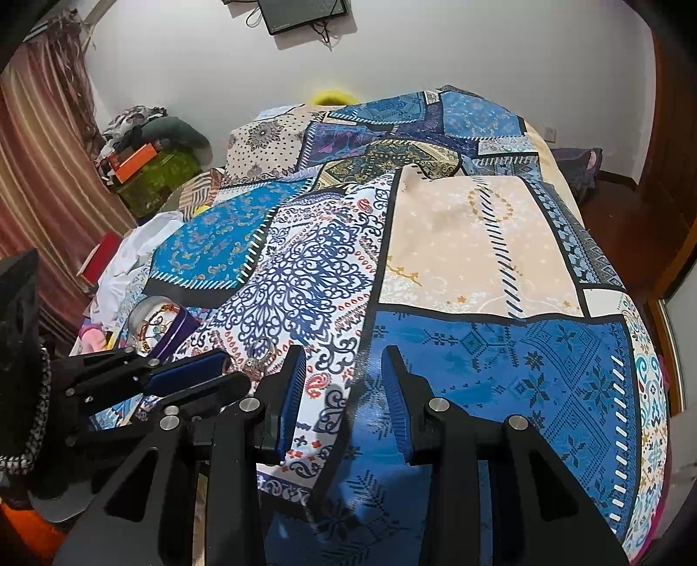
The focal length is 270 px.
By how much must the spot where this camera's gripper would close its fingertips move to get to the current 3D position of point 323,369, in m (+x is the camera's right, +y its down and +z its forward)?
(-0.011, 0.013, 0.028)

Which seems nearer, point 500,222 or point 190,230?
point 500,222

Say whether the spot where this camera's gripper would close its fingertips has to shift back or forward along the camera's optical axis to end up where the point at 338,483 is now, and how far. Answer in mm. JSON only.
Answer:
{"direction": "back", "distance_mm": 30}

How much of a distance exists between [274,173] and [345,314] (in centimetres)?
48.9

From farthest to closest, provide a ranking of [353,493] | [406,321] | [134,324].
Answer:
[134,324] → [406,321] → [353,493]

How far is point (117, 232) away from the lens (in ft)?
4.436

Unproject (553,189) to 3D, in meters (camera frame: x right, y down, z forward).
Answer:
(0.283, -0.131, 0.255)

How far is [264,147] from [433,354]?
61.2 centimetres

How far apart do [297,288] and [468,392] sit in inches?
5.41

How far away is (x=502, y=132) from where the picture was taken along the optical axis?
0.440 m

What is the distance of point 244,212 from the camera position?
0.389 meters

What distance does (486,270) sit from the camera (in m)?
0.190

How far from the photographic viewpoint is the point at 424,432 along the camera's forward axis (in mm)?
68

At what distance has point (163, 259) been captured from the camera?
1.122 ft

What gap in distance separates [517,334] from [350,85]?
143.5cm

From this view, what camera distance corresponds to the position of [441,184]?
27.2 cm

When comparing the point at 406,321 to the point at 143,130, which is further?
the point at 143,130

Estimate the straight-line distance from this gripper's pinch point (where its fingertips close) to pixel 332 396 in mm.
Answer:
31

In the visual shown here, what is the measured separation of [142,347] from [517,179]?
19.01 inches

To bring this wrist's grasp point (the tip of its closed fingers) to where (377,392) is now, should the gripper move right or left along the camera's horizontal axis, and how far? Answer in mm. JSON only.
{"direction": "right", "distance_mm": 20}

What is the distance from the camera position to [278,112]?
25.17 inches

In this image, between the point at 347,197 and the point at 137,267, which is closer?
the point at 347,197

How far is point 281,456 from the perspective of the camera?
2.44 inches

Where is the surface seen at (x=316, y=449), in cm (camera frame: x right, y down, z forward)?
(-1.2, 8.3, 12.1)

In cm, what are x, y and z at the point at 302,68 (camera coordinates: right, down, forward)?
(-19.3, -113.9, 104.2)

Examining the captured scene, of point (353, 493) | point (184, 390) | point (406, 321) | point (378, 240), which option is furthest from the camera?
point (378, 240)

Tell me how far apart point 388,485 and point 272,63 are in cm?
162.0
